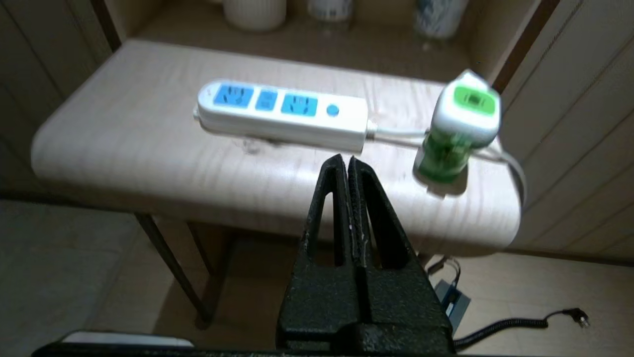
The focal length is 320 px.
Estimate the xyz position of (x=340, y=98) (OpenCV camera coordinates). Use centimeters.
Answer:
(2.4, -8.5, 34.5)

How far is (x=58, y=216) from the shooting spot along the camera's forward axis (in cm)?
108.5

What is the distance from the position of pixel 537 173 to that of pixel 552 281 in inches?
21.36

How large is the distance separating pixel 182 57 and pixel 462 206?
15.01 inches

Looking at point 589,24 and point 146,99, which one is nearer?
point 146,99

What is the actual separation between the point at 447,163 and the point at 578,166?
2.503 feet

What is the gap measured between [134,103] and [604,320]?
147.7cm

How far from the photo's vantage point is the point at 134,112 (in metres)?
0.345

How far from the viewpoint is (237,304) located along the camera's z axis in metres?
0.966

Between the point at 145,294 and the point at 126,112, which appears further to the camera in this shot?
the point at 145,294

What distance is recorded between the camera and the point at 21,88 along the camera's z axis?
0.748 metres

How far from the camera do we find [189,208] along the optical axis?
31.8 cm

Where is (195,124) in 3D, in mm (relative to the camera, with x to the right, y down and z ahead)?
(-129, -57, 342)

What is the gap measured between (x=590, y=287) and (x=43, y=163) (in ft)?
5.086

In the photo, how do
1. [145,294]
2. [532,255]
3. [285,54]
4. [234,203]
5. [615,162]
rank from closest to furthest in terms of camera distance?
[234,203]
[285,54]
[615,162]
[145,294]
[532,255]

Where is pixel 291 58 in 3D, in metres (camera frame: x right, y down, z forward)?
(-0.036, -0.166, 0.447)

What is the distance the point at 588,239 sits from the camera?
109.9 centimetres

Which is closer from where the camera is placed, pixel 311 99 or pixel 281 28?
pixel 311 99

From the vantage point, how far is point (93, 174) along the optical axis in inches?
12.12

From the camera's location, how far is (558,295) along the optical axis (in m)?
1.119

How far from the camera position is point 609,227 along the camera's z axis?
3.382ft

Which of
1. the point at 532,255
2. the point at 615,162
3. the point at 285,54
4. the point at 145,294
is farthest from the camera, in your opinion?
the point at 532,255

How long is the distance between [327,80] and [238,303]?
2.579 feet
